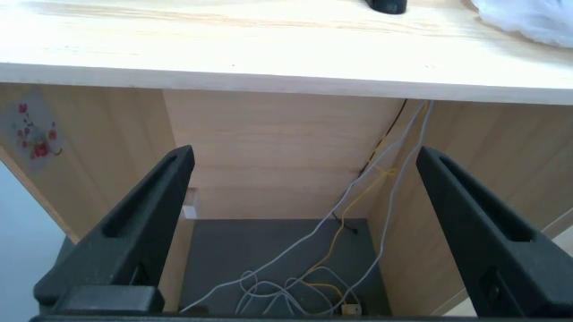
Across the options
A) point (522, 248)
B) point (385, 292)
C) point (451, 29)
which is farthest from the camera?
point (385, 292)

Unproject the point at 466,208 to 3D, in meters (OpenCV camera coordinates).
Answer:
(0.060, 0.014, 0.096)

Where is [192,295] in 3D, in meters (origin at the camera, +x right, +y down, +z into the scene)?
(-0.305, 0.428, 0.973)

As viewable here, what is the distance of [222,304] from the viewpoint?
0.959 meters

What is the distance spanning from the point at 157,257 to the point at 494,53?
0.387 meters

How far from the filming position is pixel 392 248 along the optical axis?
3.222 ft

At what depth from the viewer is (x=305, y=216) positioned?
3.829ft

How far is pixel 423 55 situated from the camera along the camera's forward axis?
0.305 m

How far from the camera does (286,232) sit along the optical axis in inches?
44.15

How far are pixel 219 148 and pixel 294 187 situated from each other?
30.2cm

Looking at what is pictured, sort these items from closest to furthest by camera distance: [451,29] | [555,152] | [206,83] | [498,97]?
1. [206,83]
2. [498,97]
3. [451,29]
4. [555,152]

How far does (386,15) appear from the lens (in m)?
0.357

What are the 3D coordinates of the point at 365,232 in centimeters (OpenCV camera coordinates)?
(31.5, 25.6, 114.1)

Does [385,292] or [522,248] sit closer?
[522,248]

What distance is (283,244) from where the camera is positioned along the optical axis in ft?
3.580

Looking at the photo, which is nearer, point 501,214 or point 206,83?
point 501,214

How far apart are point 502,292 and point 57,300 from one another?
112mm

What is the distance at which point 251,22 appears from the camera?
0.315m

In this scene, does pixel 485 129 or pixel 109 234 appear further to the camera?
pixel 485 129

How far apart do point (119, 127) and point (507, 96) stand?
1.818 feet

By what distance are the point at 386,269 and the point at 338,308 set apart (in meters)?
0.213

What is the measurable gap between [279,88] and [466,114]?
1.864ft

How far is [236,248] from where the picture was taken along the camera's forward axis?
1073 mm
